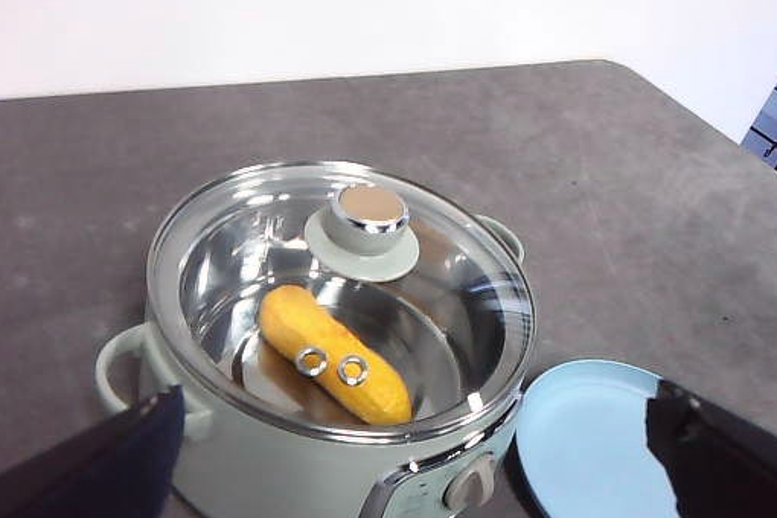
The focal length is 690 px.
<question>The plate at (602, 489) — how much sideways and how much up or down to line up?</question>
<answer>Right by 5 inches / down by 11 inches.</answer>
<question>Is the separation between the lid at (406, 268) and the tool tip below 20 inches? Reply YES or NO.</question>
<answer>YES.</answer>
<question>Along the approach axis only, how far from the fingertips to the plate at (602, 489)?</question>
<answer>About 12 inches.</answer>
